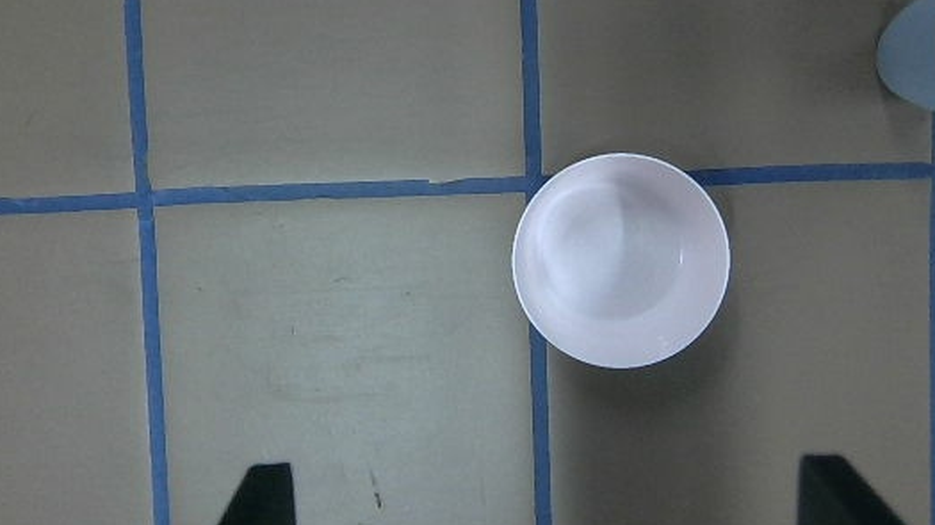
**how far sideways is the pale pink bowl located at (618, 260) from the tool tip
(in inches) Return JSON. Use signs: + is right.**
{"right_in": 2.9}

**Would the gripper still be short of the pale pink bowl after advancing 17 inches in the direction it points? Return JSON.**
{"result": false}

